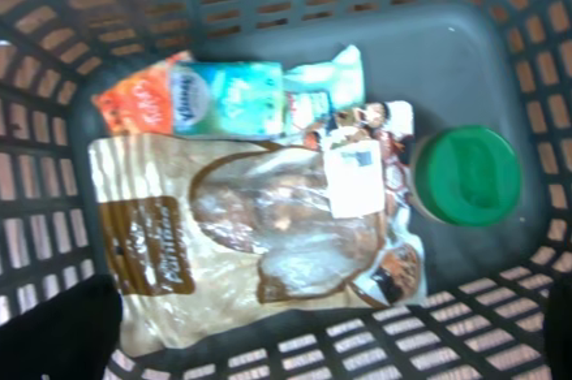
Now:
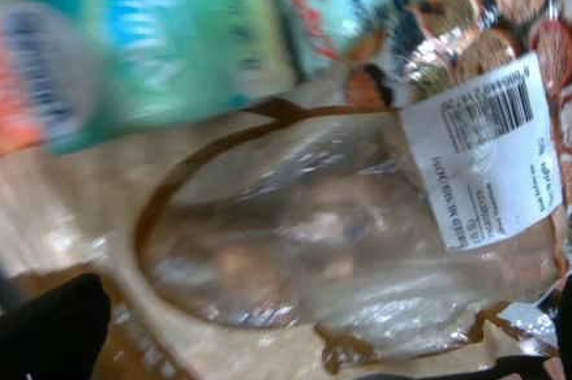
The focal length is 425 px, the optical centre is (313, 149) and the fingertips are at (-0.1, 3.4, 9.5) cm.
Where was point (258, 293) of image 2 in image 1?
[241, 226]
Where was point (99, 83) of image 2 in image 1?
[208, 109]
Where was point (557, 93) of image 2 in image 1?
[385, 160]
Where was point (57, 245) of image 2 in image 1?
[145, 183]
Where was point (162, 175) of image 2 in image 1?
[208, 161]
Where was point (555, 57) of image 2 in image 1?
[385, 145]
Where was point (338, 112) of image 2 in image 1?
[298, 147]
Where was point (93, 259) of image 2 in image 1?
[165, 191]
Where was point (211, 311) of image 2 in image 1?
[216, 231]
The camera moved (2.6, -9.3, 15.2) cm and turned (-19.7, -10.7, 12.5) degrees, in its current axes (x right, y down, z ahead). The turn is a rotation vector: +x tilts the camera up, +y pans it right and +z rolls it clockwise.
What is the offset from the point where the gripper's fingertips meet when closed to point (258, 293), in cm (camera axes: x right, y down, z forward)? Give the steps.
Match in image 1: (241, 226)
Lens distortion: small
Corrected for the turn = (241, 226) rotated by (19.7, 10.7, -12.5) degrees = (323, 84)
Parallax in y = 84 − 293 = -209 px
Pixels from centre = 84 − 149 = -65 px
Depth = (focal length × move down − pixels from centre × move ahead) / parallax = (425 × (-9.3) − (-65) × 15.2) / (-209) = (-3952.5 − (-988)) / (-209) = -2964.5 / (-209) = 14.2 cm
Right of the camera = (x − centre x) × depth / focal length = (258 − 313) × 14.2 / 425 = -1.8 cm
Down from the camera = (y − centre y) × depth / focal length = (293 − 149) × 14.2 / 425 = 4.8 cm
From the fingertips = (right, down, depth) − fingertips = (-1.8, 4.8, 14.2) − (-0.1, 3.4, 9.5) = (-1.7, 1.4, 4.7) cm
Would the fingertips close on that exact spot? no
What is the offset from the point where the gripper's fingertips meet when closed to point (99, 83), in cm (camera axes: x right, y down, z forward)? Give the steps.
Match in image 1: (208, 109)
Lens distortion: small
Corrected for the turn = (208, 109) rotated by (19.7, 10.7, -12.5) degrees = (261, -28)
Parallax in x = 261 − 99 = 162 px
Pixels from centre = 261 − 313 = -52 px
Depth = (focal length × move right − pixels from centre × move ahead) / parallax = (425 × 2.6 − (-52) × 15.2) / 162 = (1105 − (-790.4)) / 162 = 1895.4 / 162 = 11.7 cm
Right of the camera = (x − centre x) × depth / focal length = (99 − 313) × 11.7 / 425 = -5.9 cm
Down from the camera = (y − centre y) × depth / focal length = (83 − 149) × 11.7 / 425 = -1.8 cm
From the fingertips = (right, down, depth) − fingertips = (-5.9, -1.8, 11.7) − (-0.1, 3.4, 9.5) = (-5.8, -5.2, 2.2) cm
Would the fingertips close on that exact spot? no
